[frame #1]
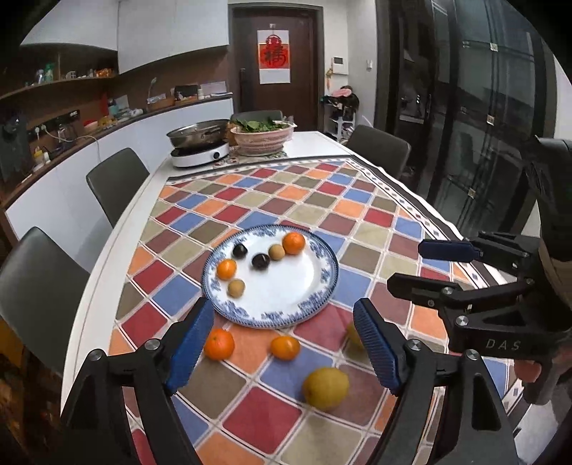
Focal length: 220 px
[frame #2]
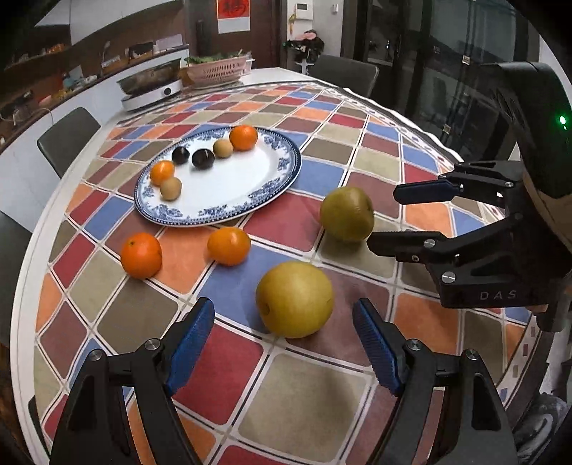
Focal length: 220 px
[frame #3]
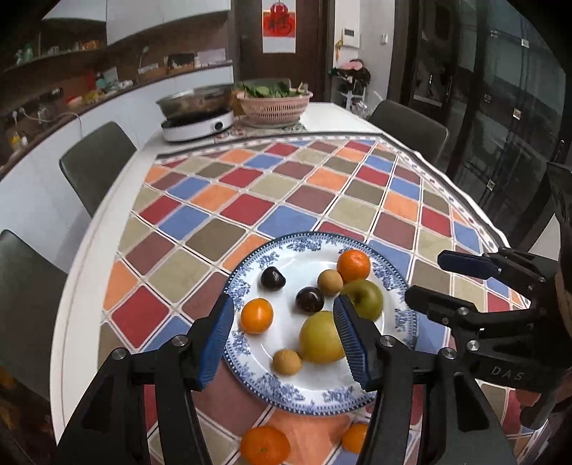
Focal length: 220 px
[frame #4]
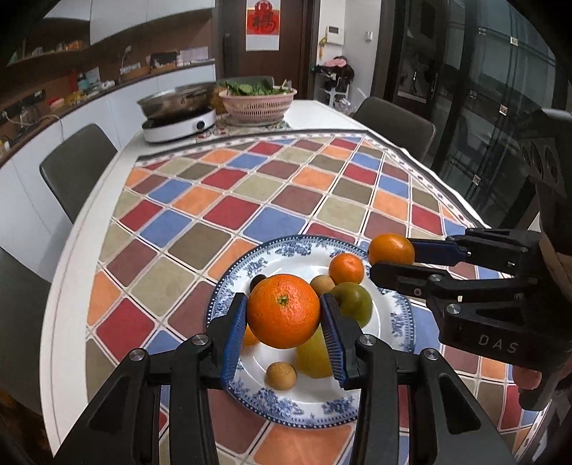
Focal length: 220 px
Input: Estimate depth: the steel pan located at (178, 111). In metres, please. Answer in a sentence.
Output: It's roughly 0.483 m from the lens.
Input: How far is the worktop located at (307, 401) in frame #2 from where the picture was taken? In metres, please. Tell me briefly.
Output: 0.115 m, roughly.
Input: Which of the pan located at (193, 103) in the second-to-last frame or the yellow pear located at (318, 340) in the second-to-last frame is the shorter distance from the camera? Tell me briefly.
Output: Going with the yellow pear.
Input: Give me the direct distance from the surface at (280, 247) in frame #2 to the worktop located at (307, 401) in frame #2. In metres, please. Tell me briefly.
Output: Best guess: 0.124 m.
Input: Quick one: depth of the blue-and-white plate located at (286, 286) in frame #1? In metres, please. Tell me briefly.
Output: Around 0.328 m.
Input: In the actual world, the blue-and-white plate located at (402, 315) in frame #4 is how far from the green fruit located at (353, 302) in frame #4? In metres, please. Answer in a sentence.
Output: It's about 0.077 m.
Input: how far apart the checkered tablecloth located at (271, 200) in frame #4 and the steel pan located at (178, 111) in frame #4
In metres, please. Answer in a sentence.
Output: I get 0.430 m.
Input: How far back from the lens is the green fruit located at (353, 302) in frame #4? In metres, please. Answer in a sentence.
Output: The green fruit located at (353, 302) in frame #4 sits about 0.179 m away.
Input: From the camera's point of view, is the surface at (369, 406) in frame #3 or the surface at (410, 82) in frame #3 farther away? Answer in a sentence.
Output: The surface at (410, 82) in frame #3 sits farther back.
